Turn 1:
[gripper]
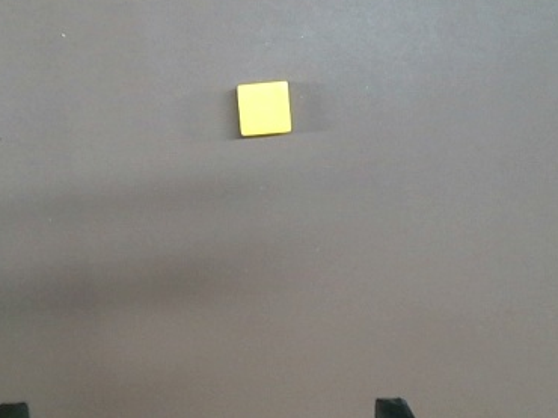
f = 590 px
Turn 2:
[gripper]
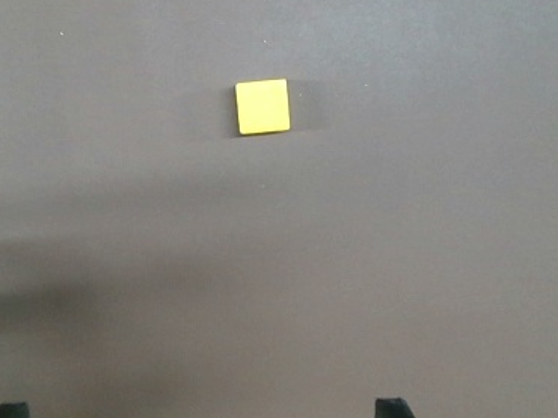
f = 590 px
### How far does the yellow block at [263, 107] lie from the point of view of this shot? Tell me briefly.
I'd say 0.579 m.

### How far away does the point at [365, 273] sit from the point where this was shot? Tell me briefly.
That's 0.656 m.

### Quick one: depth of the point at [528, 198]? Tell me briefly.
The camera is 0.640 m from the point at [528, 198].

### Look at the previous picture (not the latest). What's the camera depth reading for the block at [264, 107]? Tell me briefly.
0.580 m from the camera.

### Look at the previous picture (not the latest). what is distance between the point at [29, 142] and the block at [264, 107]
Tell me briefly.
Looks like 0.264 m.

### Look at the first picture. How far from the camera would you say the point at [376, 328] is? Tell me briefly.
Close to 0.669 m.

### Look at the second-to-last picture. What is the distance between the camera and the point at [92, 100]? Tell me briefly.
Roughly 0.614 m from the viewpoint.

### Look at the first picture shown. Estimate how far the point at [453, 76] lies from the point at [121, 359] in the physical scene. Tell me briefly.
approx 0.485 m

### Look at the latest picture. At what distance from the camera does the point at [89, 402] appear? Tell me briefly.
It's roughly 0.684 m from the lens.

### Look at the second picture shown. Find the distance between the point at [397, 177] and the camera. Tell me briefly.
0.634 m or so.

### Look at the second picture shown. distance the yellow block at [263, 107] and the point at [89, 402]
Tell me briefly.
Estimated: 0.405 m.

